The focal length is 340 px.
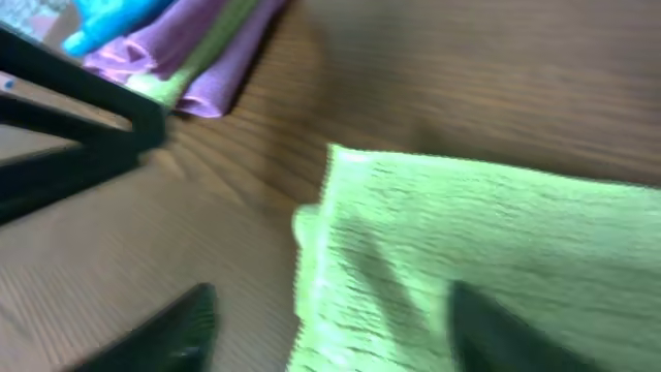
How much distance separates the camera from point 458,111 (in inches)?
7.44

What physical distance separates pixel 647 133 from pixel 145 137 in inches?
8.14

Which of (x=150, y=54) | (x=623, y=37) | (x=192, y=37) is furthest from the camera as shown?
(x=192, y=37)

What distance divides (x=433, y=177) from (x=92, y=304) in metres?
0.286

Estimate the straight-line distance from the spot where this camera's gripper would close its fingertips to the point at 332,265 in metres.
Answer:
0.042

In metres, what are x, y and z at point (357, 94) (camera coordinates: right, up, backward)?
(0.020, 0.060, -0.225)

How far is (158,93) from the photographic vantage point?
0.269 m

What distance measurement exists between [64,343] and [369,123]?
29.4 centimetres

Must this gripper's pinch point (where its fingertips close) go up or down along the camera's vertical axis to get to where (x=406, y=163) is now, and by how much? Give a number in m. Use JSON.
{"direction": "up", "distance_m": 0.043}

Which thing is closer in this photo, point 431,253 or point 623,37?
point 431,253

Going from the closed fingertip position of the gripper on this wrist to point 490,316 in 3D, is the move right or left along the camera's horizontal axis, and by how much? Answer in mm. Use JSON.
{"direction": "right", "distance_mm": 35}

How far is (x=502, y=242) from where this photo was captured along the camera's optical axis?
4.85 inches

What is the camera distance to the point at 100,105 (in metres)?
0.105

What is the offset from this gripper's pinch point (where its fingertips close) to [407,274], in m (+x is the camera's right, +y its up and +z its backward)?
(0.030, 0.001, -0.031)

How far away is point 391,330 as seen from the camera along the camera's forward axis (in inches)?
4.93

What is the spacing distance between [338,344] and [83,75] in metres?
0.128

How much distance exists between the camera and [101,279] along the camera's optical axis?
273mm

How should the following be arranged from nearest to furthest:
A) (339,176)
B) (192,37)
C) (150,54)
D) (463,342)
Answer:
(463,342) < (339,176) < (150,54) < (192,37)

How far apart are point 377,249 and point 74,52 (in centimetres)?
26.8

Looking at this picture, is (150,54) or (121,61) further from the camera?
(121,61)

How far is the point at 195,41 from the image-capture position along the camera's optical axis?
25.2cm

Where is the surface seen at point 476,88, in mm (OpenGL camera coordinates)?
(84, 55, -189)

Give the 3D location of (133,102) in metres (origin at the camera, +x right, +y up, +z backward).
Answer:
(-0.066, 0.028, -0.113)

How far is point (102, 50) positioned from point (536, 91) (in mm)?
290

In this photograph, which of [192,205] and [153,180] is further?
[153,180]

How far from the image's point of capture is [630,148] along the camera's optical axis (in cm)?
14.7

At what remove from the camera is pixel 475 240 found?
12.5 cm
